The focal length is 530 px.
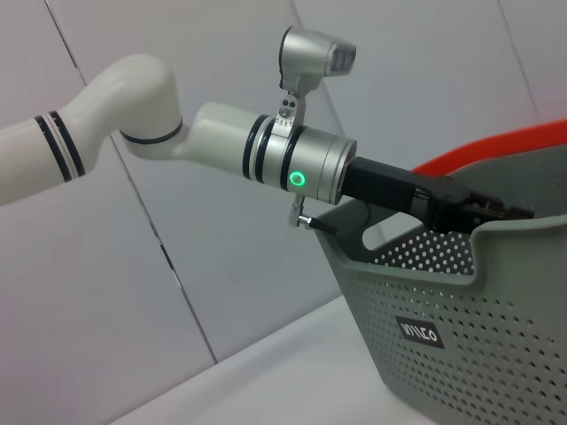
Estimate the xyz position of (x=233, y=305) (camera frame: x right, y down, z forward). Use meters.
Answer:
(-0.093, 0.154, 0.896)

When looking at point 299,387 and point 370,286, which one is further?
point 299,387

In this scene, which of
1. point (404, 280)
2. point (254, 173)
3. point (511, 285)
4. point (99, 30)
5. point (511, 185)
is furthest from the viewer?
point (99, 30)

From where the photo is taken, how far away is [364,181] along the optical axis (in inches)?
18.83

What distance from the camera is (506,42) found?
2.021ft

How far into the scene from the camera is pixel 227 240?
2.925ft

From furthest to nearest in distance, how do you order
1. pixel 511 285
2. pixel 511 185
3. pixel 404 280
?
pixel 511 185 > pixel 404 280 > pixel 511 285

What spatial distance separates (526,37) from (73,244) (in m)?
0.674

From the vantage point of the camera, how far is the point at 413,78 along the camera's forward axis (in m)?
0.762

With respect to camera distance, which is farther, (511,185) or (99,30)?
(99,30)

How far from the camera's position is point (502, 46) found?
2.041 ft

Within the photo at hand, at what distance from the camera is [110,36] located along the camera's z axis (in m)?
0.827

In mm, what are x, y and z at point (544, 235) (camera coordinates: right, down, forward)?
(129, 11, 275)

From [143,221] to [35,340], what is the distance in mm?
233

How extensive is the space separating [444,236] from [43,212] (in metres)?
0.576

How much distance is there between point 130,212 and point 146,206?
1.00 inches

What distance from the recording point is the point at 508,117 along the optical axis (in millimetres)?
650

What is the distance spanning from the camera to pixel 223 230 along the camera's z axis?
889mm

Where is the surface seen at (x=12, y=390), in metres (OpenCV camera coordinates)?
(-0.407, 0.260, 0.798)

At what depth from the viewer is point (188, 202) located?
87.1cm

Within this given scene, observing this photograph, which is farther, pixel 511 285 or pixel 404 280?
pixel 404 280

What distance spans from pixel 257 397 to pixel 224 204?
32.8cm

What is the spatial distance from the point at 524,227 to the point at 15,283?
74.4 cm
